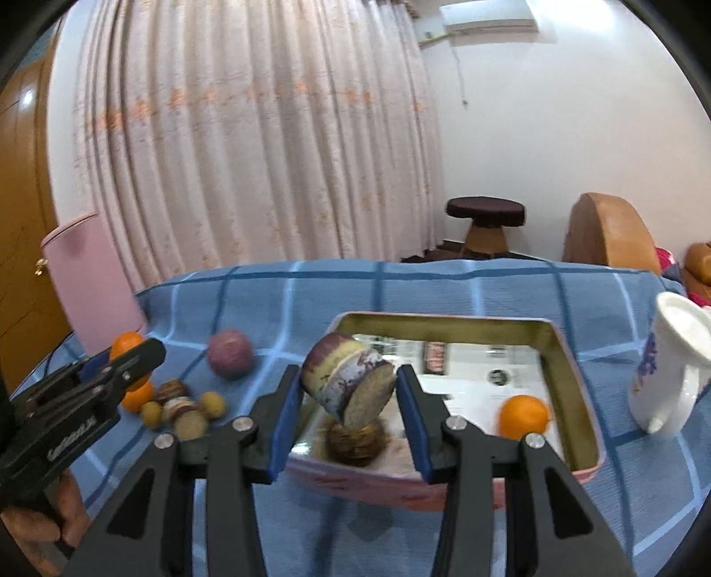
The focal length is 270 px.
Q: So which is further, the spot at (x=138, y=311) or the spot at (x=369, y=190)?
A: The spot at (x=369, y=190).
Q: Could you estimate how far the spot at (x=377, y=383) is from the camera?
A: 10.5 cm.
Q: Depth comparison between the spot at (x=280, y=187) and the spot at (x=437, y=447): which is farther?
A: The spot at (x=280, y=187).
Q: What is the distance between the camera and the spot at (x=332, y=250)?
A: 144.5 cm.
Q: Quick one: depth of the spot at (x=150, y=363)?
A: 13.4 cm.
